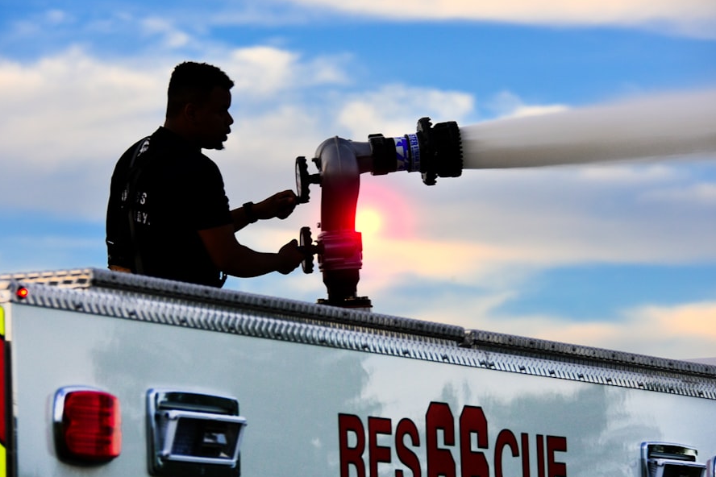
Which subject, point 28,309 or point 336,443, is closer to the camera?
point 28,309

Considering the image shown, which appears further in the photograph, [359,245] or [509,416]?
[359,245]

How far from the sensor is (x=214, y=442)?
25.6 ft

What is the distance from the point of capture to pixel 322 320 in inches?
350

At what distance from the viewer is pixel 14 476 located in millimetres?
6831

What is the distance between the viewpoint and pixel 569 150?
18426 mm

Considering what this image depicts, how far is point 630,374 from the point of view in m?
11.5

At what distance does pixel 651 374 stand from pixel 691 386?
1.37 feet

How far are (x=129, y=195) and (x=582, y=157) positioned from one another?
769cm

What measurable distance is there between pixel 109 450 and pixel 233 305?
1.23 meters

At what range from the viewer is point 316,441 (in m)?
8.58

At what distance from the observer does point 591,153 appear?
18598mm

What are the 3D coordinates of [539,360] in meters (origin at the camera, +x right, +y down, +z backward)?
(0.72, 0.48, -10.66)

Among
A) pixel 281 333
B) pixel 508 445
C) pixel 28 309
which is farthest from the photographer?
pixel 508 445

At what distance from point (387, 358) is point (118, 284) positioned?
1.78 metres

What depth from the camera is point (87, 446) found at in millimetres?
7120

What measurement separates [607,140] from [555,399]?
8.38 metres

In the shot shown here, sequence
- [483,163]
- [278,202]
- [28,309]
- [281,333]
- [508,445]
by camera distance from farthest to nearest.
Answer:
[483,163], [278,202], [508,445], [281,333], [28,309]

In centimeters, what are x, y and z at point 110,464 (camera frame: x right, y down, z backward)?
(-66, 61, -726)

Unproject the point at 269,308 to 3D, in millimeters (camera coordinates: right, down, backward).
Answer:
(-280, 221, -8562)

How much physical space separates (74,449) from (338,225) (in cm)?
713

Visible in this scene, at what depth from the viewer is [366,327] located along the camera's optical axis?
30.4 feet

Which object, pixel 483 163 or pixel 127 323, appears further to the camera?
pixel 483 163
